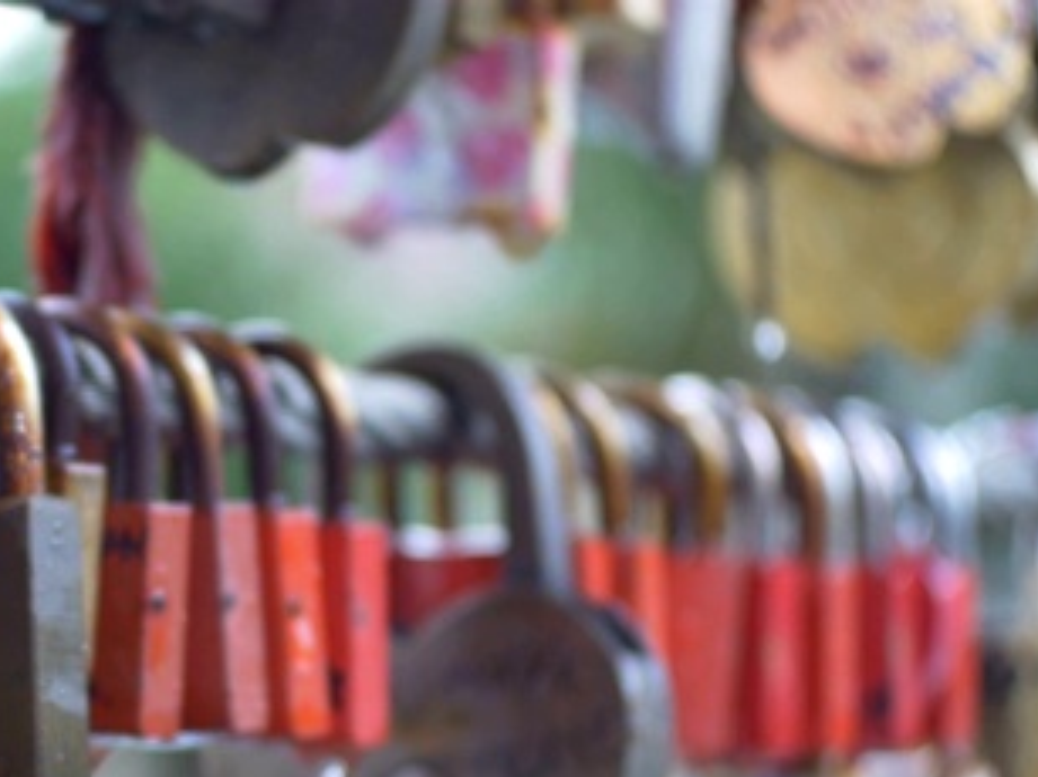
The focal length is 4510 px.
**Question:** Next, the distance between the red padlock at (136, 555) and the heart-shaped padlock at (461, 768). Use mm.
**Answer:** 95 millimeters.

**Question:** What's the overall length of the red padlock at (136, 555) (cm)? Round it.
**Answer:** 5 centimeters.

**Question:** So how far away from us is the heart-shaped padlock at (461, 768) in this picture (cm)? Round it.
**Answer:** 63 centimeters.

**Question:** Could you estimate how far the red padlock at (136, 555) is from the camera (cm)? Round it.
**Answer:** 55 centimeters.

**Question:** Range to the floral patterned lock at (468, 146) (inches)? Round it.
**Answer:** 27 inches.

